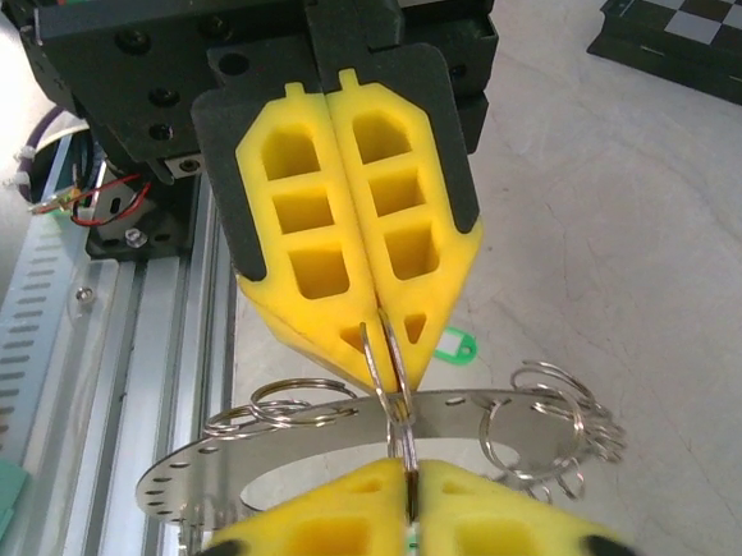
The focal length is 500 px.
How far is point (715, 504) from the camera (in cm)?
26.4
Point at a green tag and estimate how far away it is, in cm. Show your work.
Location: (456, 348)
Endpoints: (450, 364), (464, 332)
Size in the image = √((464 − 450)² + (364 − 332)²) = 35 px
Real size ≈ 2.3 cm
Distance from the camera = focal length × real size / size in the image = 500 × 2.3 / 35 = 32.9 cm
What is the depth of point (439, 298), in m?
0.102
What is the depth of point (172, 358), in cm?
30.6
